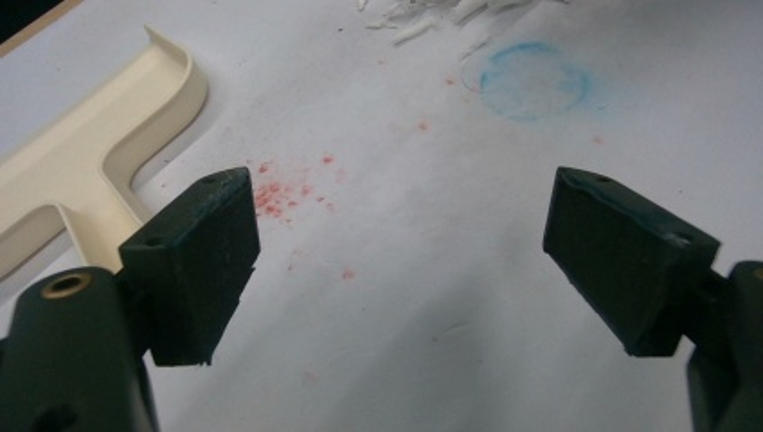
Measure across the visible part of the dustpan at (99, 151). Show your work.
Real span ≈ 14.2 cm
Edge pixels: (39, 250), (166, 41)
Span in the image = √((166 - 39)² + (250 - 41)²) = 245 px
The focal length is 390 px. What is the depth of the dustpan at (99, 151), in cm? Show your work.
Distance = focal length × real span / span in the image = 390 × 14.2 / 245 = 22.6 cm
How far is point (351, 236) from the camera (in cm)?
15.6
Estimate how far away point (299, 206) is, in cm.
17.0
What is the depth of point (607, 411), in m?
0.11
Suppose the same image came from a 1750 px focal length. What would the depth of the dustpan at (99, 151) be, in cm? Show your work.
Distance = focal length × real span / span in the image = 1750 × 14.2 / 245 = 101.4 cm
